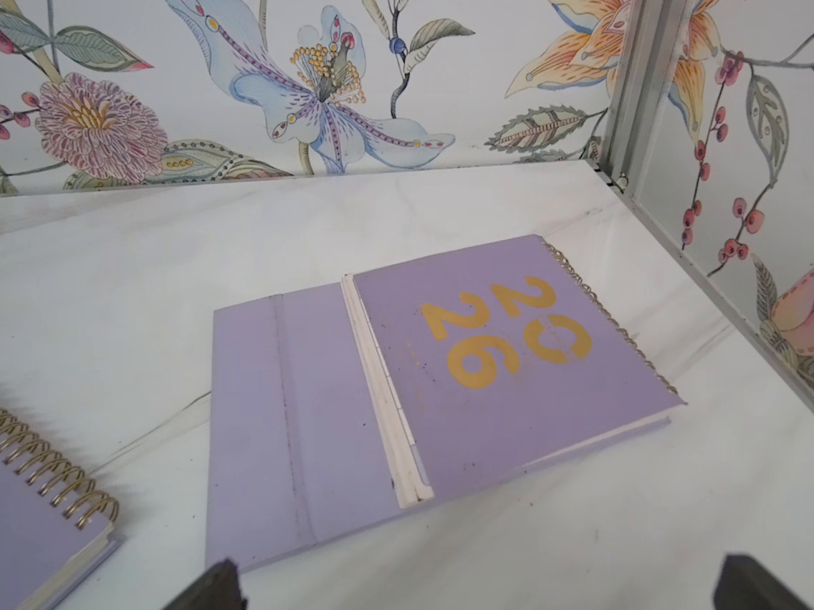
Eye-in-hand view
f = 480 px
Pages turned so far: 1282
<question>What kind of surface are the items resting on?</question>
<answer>A white marble-look surface</answer>
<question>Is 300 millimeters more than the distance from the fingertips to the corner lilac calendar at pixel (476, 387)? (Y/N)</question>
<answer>Y</answer>
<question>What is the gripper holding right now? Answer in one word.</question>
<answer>Nothing</answer>
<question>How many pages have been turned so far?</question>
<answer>1282 pages</answer>
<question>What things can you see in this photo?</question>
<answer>Two purple spiral-bound planners or calendars, a flower-patterned wall, and two dark gripper tips at the bottom edge.</answer>
